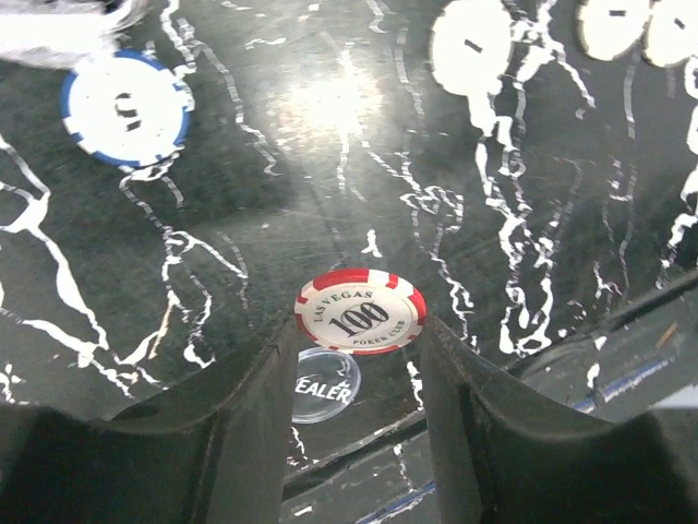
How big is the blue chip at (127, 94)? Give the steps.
Real size ≈ 4.0 cm
Opposite edges: (111, 163), (138, 53)
Size in the image = √((138 - 111)² + (163 - 53)²) = 113 px
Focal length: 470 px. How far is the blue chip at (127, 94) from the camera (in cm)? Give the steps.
Distance from the camera = focal length · real size / size in the image = 470 · 4.0 / 113 = 16.6 cm
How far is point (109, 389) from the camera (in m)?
0.22
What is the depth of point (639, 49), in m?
0.23
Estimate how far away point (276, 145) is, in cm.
19.2
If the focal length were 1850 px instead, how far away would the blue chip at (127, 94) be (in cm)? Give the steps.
Distance from the camera = focal length · real size / size in the image = 1850 · 4.0 / 113 = 65.5 cm
